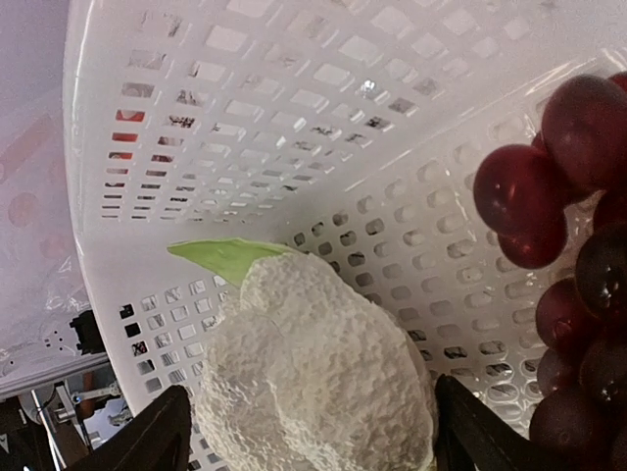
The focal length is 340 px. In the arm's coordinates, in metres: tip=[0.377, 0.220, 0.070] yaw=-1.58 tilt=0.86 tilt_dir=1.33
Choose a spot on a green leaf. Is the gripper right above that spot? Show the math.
Green leaf: pixel (220, 257)
Where the gripper would land: (309, 403)
Offset right in the picture ≈ -0.062 m
Offset up in the picture ≈ 0.028 m
Picture right, in the arm's axes = (cos(yaw), sin(yaw)) = (cos(-1.58), sin(-1.58)) = (-0.009, -1.000)
Picture up, in the arm's axes = (-sin(yaw), cos(yaw)) = (1.000, -0.009)
Move = offset right × picture right + offset up × picture up = -0.062 × (-0.009, -1.000) + 0.028 × (1.000, -0.009) = (0.029, 0.062) m
Goal = tip + move = (0.377, 0.220) + (0.029, 0.062) = (0.406, 0.282) m
Distance to move = √(0.029² + 0.062²) = 0.068 m
Lined up (within 0.02 m)? 0.068 ≥ 0.02, so no
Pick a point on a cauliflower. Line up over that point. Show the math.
Cauliflower: pixel (313, 374)
Where the gripper would land: (309, 403)
Offset right in the picture ≈ 0.004 m
Offset up in the picture ≈ 0.015 m
Picture right, in the arm's axes = (cos(yaw), sin(yaw)) = (cos(-1.58), sin(-1.58)) = (-0.009, -1.000)
Picture up, in the arm's axes = (-sin(yaw), cos(yaw)) = (1.000, -0.009)
Move = offset right × picture right + offset up × picture up = 0.004 × (-0.009, -1.000) + 0.015 × (1.000, -0.009) = (0.015, -0.004) m
Goal = tip + move = (0.377, 0.220) + (0.015, -0.004) = (0.392, 0.216) m
Distance to move = √(0.015² + (-0.004)²) = 0.016 m
Lined up before moving (within 0.02 m)? 0.016 < 0.02, so yes
